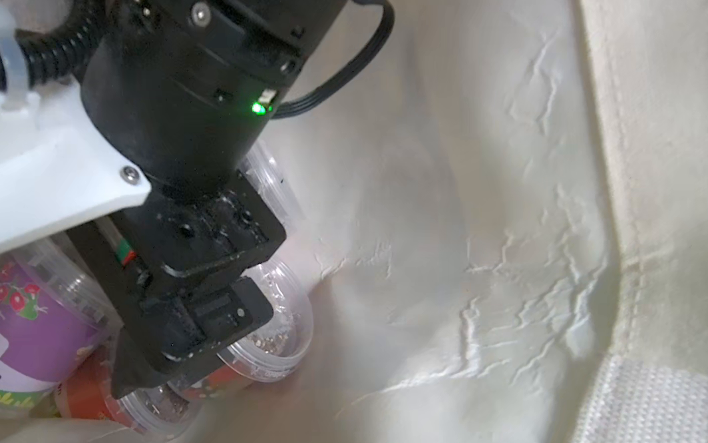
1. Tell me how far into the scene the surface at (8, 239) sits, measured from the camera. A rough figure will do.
~10 centimetres
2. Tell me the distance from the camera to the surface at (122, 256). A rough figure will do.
~12 centimetres
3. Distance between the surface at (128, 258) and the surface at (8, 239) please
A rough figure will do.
~3 centimetres
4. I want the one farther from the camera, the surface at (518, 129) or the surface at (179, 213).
The surface at (518, 129)
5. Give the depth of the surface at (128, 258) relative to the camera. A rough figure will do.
~12 centimetres
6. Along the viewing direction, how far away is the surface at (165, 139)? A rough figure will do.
~12 centimetres
